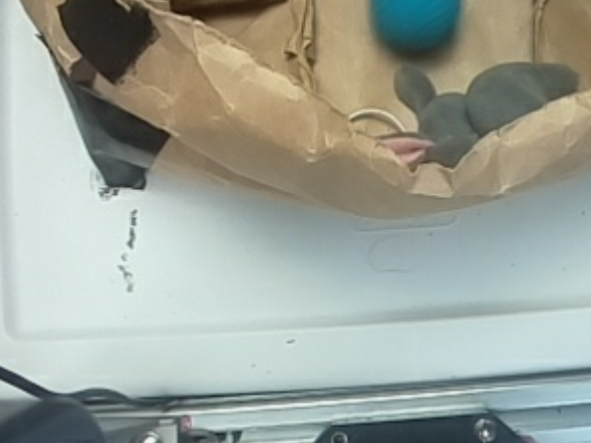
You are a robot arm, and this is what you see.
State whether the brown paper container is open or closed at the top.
It is open at the top.
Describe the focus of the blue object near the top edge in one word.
blurry
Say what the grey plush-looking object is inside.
a brown paper bag
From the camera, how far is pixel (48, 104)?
0.309m
